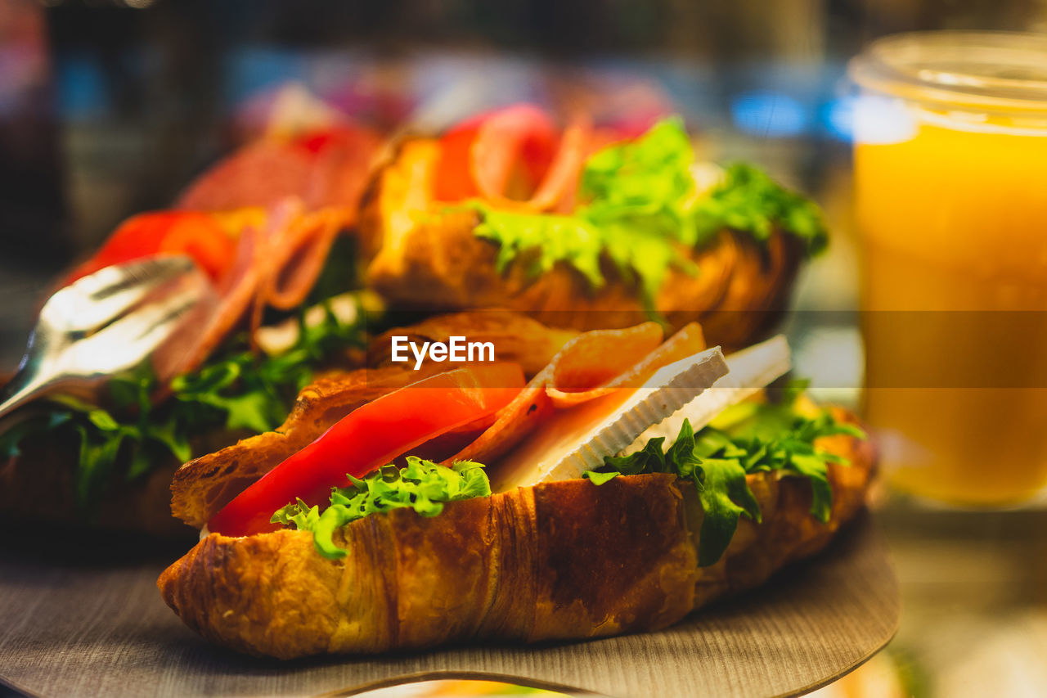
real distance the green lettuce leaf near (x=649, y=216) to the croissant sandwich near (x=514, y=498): 10 centimeters
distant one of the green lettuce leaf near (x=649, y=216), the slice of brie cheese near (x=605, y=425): The green lettuce leaf
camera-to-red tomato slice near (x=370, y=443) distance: 22 centimeters
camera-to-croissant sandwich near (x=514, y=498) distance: 22 centimeters
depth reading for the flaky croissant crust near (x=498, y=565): 22 centimeters
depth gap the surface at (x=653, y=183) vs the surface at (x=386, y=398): 7 centimeters
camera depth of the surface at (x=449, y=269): 26 centimeters
